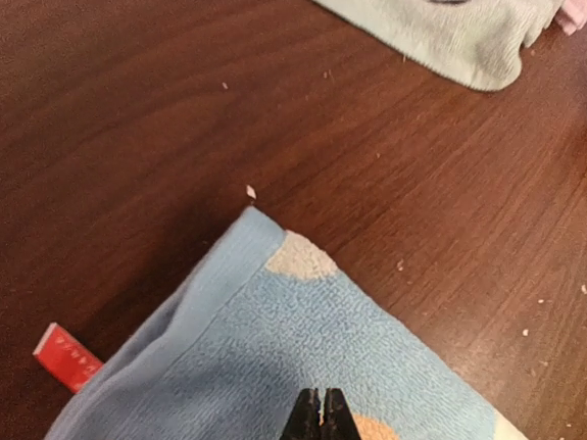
Operator: Is a right pan the correct fix for the green towel @ (463, 25) being off-centre?
A: yes
B: no
Robot: A
Operator: Would cropping away the left half of this picture keep the part of the green towel @ (463, 25) in view?
A: yes
B: no
Robot: A
